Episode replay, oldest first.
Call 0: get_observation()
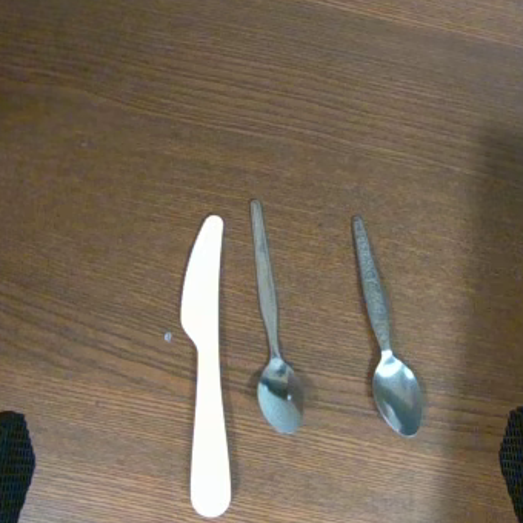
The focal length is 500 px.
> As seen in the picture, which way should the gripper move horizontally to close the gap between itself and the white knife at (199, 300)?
Left
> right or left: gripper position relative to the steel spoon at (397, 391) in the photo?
Left
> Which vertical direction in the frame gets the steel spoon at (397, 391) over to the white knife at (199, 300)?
Up
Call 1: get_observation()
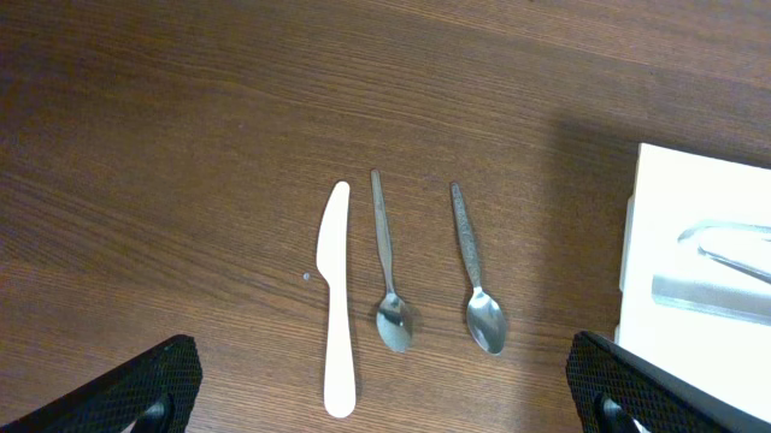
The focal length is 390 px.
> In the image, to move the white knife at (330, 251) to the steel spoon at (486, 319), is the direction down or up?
Down
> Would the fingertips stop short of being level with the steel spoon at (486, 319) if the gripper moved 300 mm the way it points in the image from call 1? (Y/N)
N
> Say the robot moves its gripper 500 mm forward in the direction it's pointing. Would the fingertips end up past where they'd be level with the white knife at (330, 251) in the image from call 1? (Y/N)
Y
